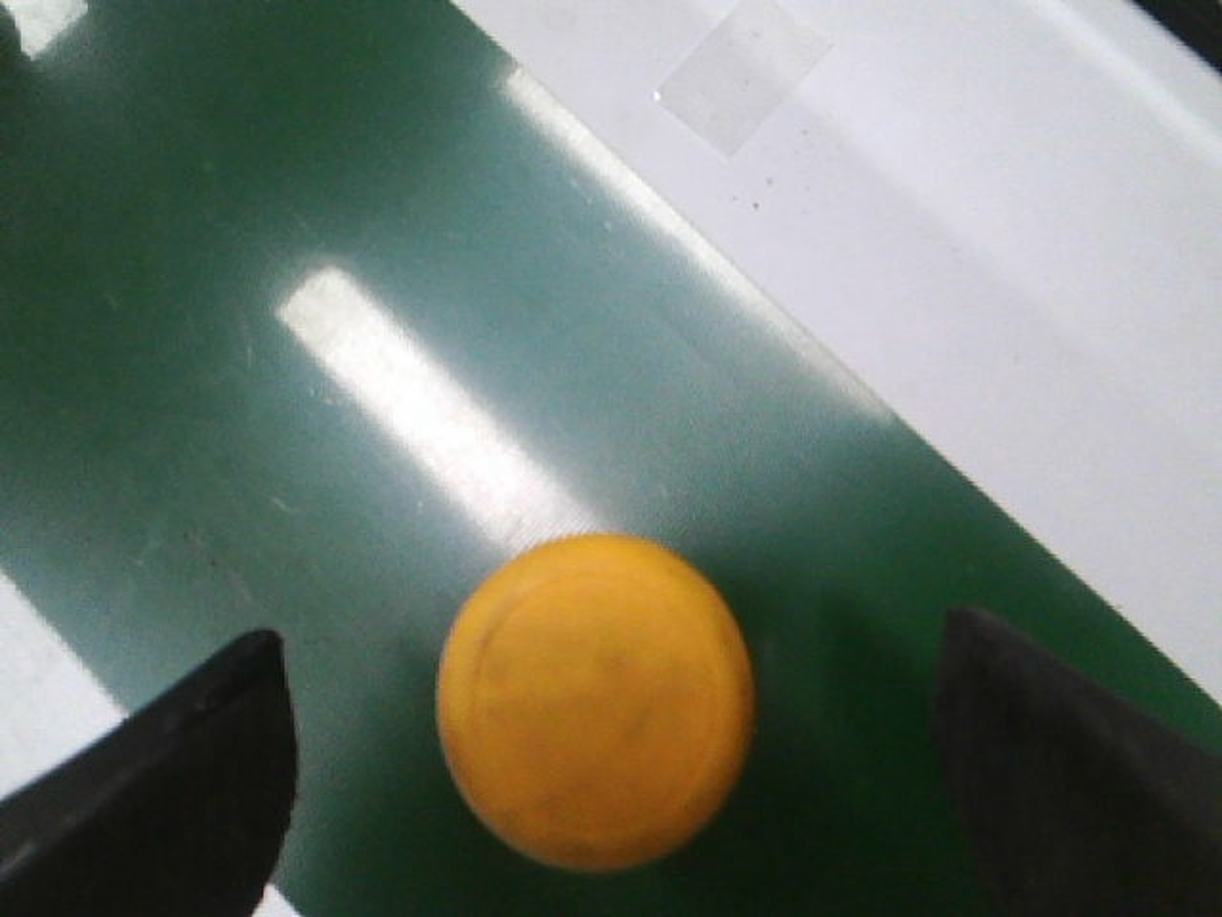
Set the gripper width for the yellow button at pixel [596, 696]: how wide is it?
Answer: About 0.043 meters
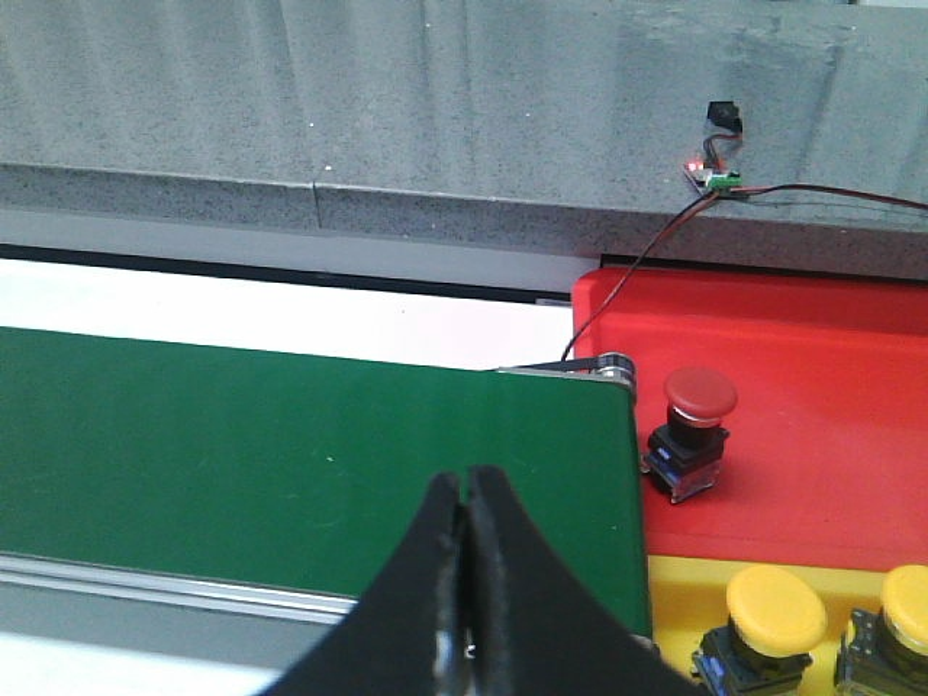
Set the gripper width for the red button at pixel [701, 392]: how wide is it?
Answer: About 0.036 meters
